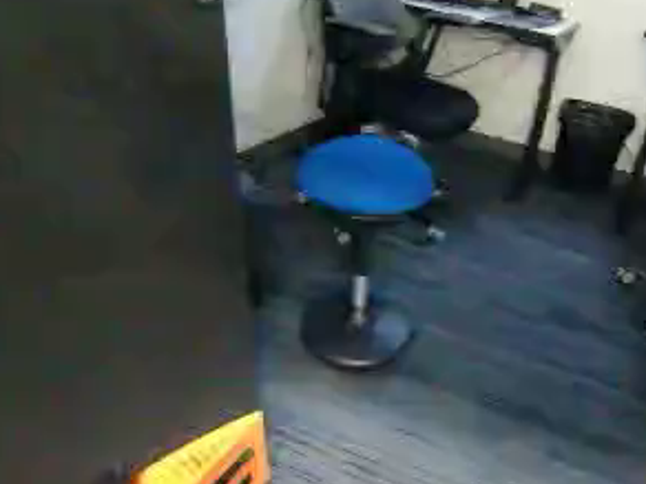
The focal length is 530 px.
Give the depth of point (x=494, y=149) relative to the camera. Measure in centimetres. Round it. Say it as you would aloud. Two hundred ninety-six centimetres.
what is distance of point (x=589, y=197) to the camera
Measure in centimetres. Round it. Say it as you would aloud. Two hundred fifty-one centimetres.
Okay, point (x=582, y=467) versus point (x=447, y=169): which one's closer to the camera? Point (x=582, y=467).
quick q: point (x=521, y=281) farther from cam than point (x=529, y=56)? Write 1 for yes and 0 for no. 0
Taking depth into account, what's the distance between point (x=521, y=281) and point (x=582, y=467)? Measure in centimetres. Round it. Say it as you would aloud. Eighty-three centimetres.
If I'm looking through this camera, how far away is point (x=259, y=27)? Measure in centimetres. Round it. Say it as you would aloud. Two hundred fifty-two centimetres.
